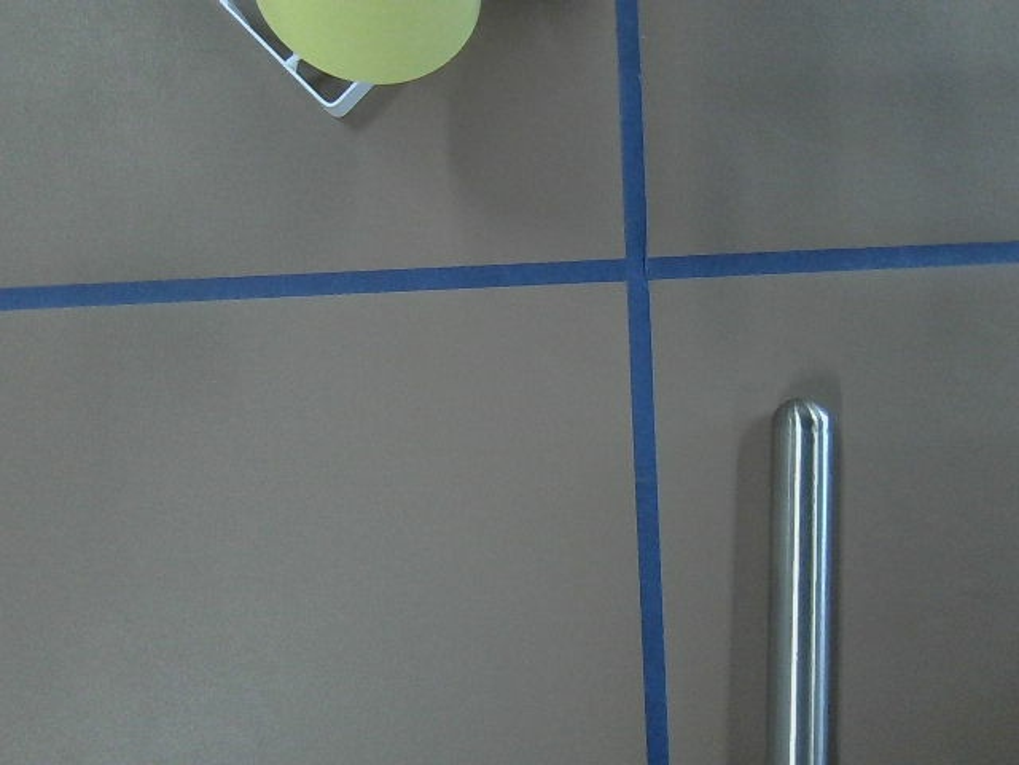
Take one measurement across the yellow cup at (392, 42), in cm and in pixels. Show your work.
Real size ≈ 5.7 cm
Opposite edges: (284, 42), (465, 42)
Size in the image = 465 − 284 = 181 px
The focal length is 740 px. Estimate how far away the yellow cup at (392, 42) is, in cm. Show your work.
Distance = focal length × real size / size in the image = 740 × 5.7 / 181 = 23.3 cm
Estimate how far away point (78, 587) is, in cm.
33.0
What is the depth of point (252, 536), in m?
0.33
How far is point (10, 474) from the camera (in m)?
0.33
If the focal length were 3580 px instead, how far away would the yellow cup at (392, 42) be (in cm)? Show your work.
Distance = focal length × real size / size in the image = 3580 × 5.7 / 181 = 112.7 cm
